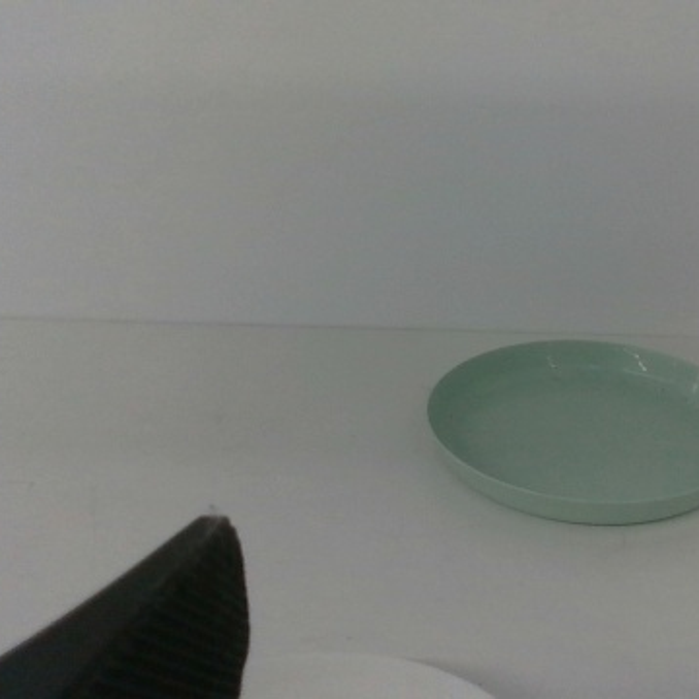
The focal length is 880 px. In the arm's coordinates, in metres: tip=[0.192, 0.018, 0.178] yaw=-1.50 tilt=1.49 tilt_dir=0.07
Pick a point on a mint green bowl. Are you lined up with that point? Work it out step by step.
Mint green bowl: at (595, 428)
Spot straight below the gripper: below the image
Offset right in the image ≈ 0.073 m
Offset up in the image ≈ 0.353 m
Image right, in the arm's axes = (cos(yaw), sin(yaw)) = (cos(-1.50), sin(-1.50)) = (0.071, -0.997)
Image up, in the arm's axes = (-sin(yaw), cos(yaw)) = (0.997, 0.071)
Move = offset right * image right + offset up * image up = 0.073 * (0.071, -0.997) + 0.353 * (0.997, 0.071) = (0.357, -0.048) m
New position = tip + move = (0.192, 0.018) + (0.357, -0.048) = (0.549, -0.030) m
Distance to move = sqrt(0.357^2 + (-0.048)^2) = 0.360 m
Lined up (within 0.02 m)? 0.360 >= 0.02, so no
